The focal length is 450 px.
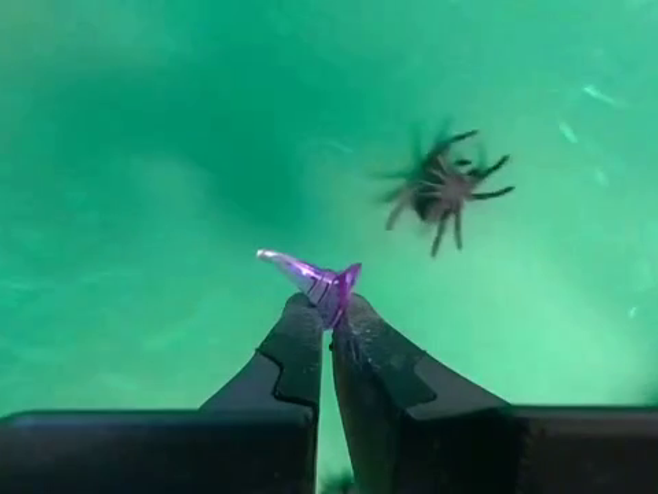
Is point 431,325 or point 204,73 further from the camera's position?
point 431,325

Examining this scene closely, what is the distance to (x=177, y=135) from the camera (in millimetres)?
106

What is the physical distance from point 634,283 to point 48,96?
0.614 feet

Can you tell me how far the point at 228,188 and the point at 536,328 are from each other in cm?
12.0

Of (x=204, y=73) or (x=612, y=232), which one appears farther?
(x=612, y=232)

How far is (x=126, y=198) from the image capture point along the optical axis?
0.111m

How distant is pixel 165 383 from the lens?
0.475 ft

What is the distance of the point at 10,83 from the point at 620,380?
23.1 centimetres

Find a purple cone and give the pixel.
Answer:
[307,275]

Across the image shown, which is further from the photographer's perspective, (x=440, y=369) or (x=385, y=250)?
(x=385, y=250)

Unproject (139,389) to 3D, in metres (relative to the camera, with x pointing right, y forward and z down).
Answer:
(-0.063, 0.144, 0.047)

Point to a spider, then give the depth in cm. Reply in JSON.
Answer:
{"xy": [442, 184], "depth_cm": 12.7}

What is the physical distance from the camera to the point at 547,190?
0.135 m

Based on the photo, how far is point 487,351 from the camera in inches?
6.54

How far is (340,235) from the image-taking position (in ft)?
0.423

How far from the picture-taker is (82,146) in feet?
0.337

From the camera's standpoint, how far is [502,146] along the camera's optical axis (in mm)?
125

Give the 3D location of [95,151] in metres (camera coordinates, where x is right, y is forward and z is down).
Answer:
(-0.057, 0.104, -0.023)
